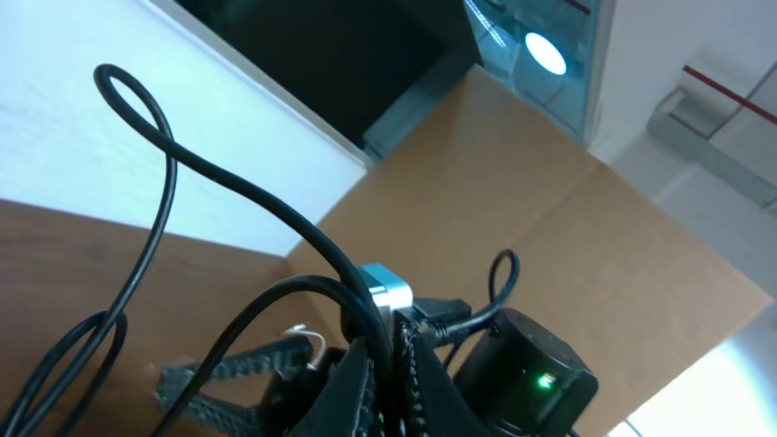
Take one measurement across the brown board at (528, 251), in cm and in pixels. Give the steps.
Real size ≈ 78.4 cm
Opposite edges: (399, 149), (680, 372)
Apparent size = √((680 − 399)² + (372 − 149)²) = 359 px
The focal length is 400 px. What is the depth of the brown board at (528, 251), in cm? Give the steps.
Depth = focal length × real size / apparent size = 400 × 78.4 / 359 = 87.4 cm
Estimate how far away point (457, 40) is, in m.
1.075
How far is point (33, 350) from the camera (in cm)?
45.8
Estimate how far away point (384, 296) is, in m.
0.188
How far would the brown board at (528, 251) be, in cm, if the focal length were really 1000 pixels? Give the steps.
Depth = focal length × real size / apparent size = 1000 × 78.4 / 359 = 218.4 cm
